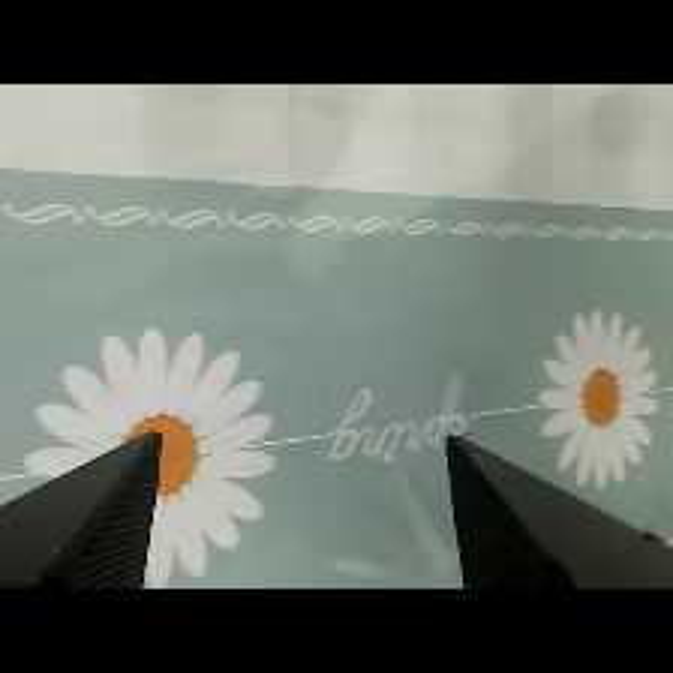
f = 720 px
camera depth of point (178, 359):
34.4cm.
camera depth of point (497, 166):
45.2cm.
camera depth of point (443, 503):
42.1cm.
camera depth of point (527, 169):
46.5cm.
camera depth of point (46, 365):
31.5cm.
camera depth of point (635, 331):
51.3cm.
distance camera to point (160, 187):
34.4cm.
